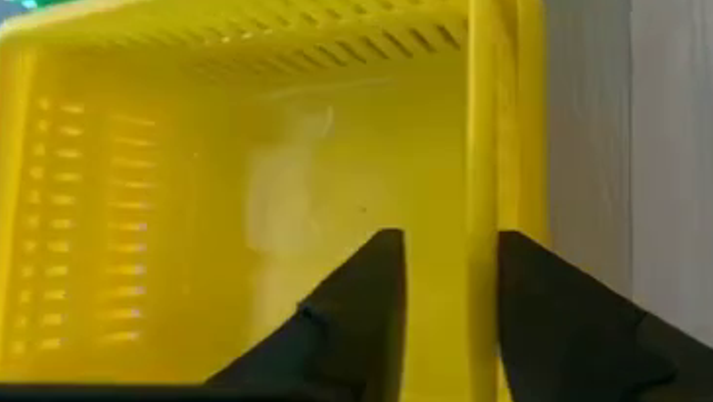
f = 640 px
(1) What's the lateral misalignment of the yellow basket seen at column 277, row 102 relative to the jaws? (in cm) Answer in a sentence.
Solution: Relative to the jaws, the side-to-side position of the yellow basket seen at column 277, row 102 is 5.4 centimeters left.
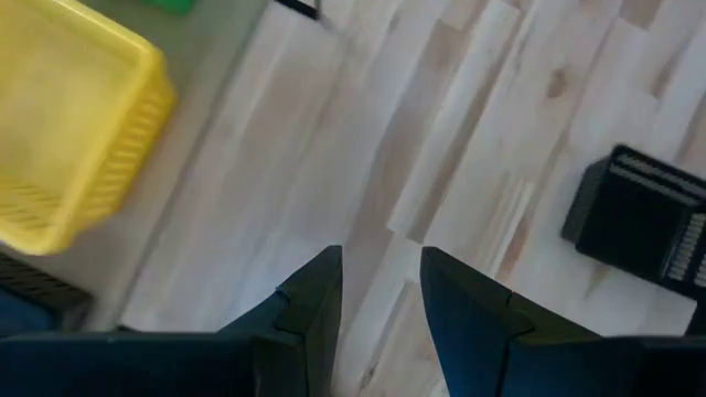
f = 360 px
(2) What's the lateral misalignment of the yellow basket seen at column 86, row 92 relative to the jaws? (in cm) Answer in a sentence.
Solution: Relative to the jaws, the side-to-side position of the yellow basket seen at column 86, row 92 is 18.4 centimeters left.
